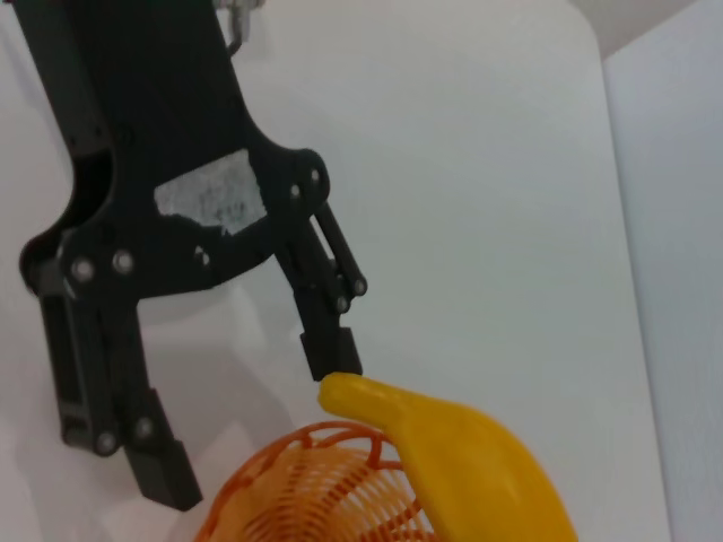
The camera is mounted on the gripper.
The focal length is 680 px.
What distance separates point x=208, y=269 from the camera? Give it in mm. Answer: 160 millimetres
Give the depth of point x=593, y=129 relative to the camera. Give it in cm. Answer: 50.4 centimetres
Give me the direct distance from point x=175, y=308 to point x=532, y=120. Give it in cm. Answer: 29.1 centimetres
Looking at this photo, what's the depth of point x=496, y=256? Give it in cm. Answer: 39.1 centimetres
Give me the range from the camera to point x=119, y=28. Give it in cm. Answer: 14.1 centimetres
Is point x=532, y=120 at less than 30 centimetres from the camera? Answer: No
